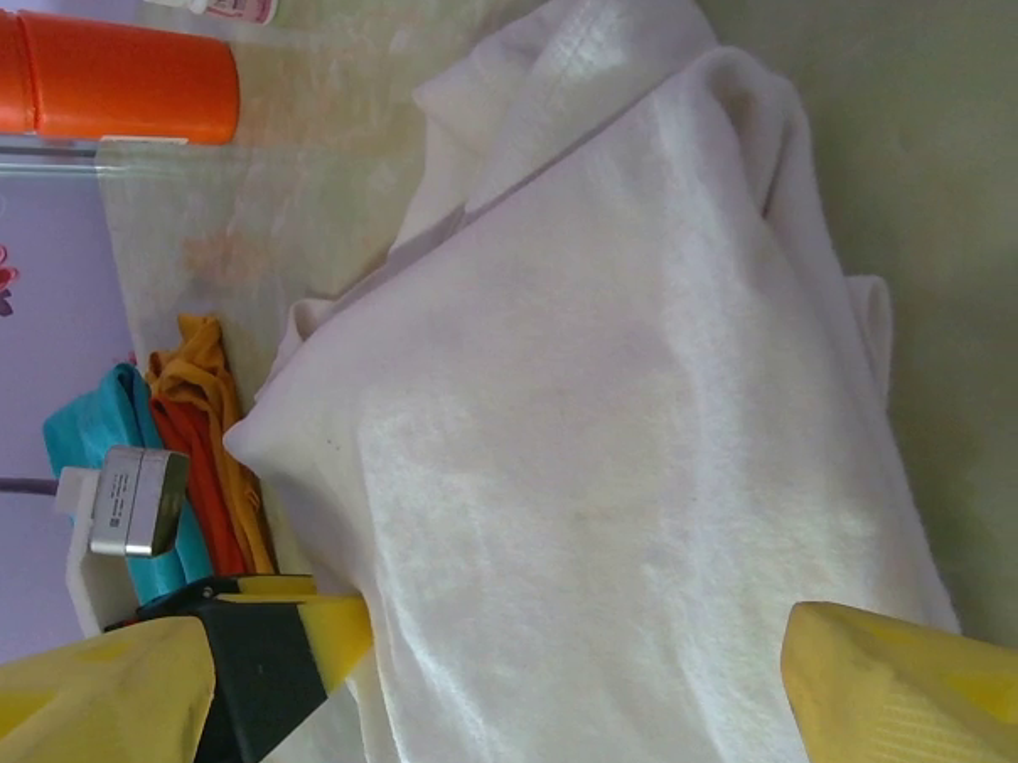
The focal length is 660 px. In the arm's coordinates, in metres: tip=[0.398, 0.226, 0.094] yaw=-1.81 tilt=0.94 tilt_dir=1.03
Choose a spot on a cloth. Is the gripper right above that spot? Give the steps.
Cloth: at (585, 438)
Spot straight below the gripper: (738, 529)
Offset right in the image ~ -0.040 m
Offset up in the image ~ 0.011 m
Image right, in the arm's axes = (cos(yaw), sin(yaw)) = (cos(-1.81), sin(-1.81)) = (-0.237, -0.972)
Image up, in the arm's axes = (-sin(yaw), cos(yaw)) = (0.972, -0.237)
Move = offset right * image right + offset up * image up = -0.040 * (-0.237, -0.972) + 0.011 * (0.972, -0.237) = (0.020, 0.036) m
Goal = tip + move = (0.398, 0.226) + (0.020, 0.036) = (0.418, 0.262) m
Length of the move = sqrt(0.020**2 + 0.036**2) = 0.041 m
Lined up (within 0.02 m)? 0.041 >= 0.02, so no
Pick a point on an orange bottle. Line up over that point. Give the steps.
Orange bottle: at (49, 76)
Spot straight below the gripper: (738, 529)
Offset right in the image ~ -0.285 m
Offset up in the image ~ 0.136 m
Image right, in the arm's axes = (cos(yaw), sin(yaw)) = (cos(-1.81), sin(-1.81)) = (-0.237, -0.972)
Image up, in the arm's axes = (-sin(yaw), cos(yaw)) = (0.972, -0.237)
Move = offset right * image right + offset up * image up = -0.285 * (-0.237, -0.972) + 0.136 * (0.972, -0.237) = (0.200, 0.245) m
Goal = tip + move = (0.398, 0.226) + (0.200, 0.245) = (0.598, 0.471) m
Length of the move = sqrt(0.200**2 + 0.245**2) = 0.316 m
Lined up before moving (within 0.02 m)? 0.316 >= 0.02, so no
